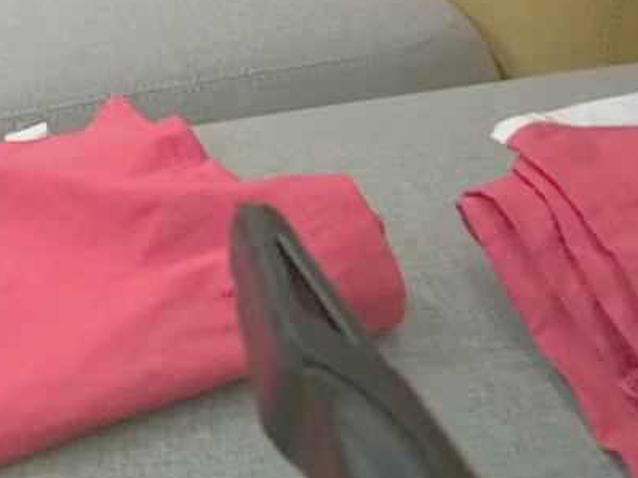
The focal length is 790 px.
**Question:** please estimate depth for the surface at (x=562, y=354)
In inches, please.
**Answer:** 10in

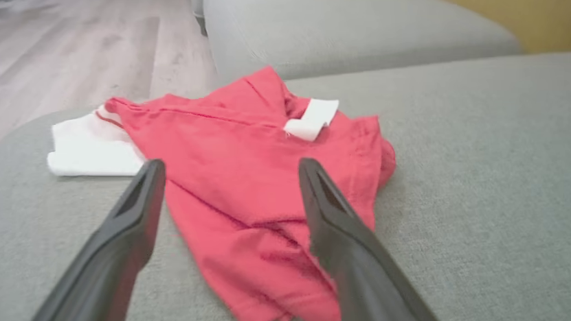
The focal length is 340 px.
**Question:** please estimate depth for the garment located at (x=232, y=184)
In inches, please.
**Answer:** 9in

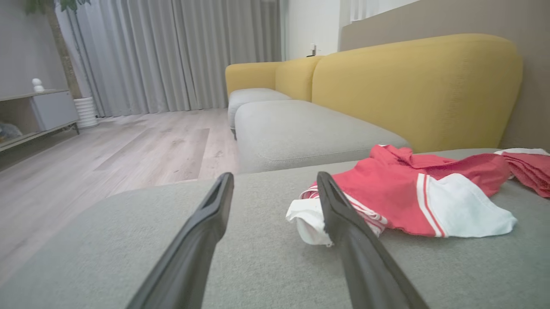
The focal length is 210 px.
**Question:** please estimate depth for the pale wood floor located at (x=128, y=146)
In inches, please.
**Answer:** 73in

